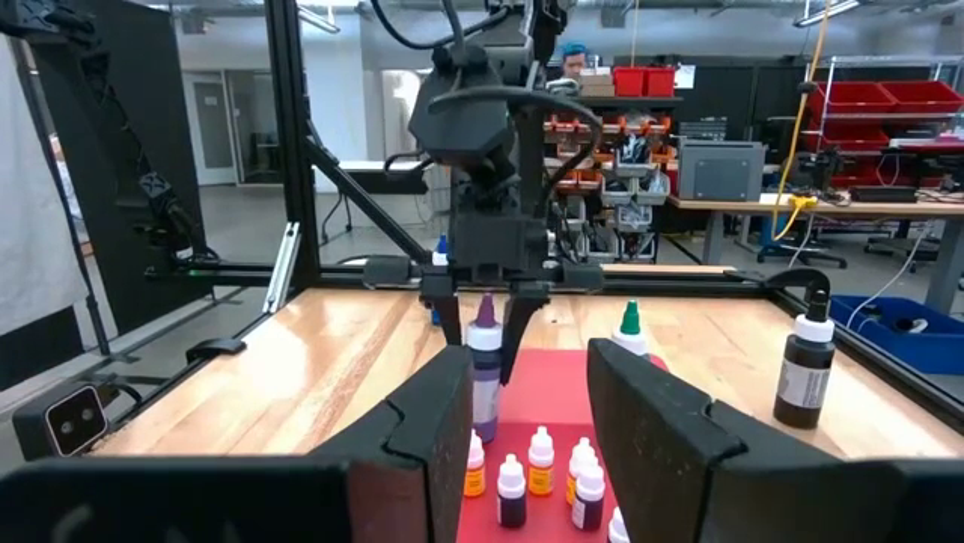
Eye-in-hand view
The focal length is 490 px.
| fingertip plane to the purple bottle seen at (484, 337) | 23 centimetres |
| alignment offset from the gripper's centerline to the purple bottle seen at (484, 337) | left by 1 centimetre, then down by 12 centimetres |
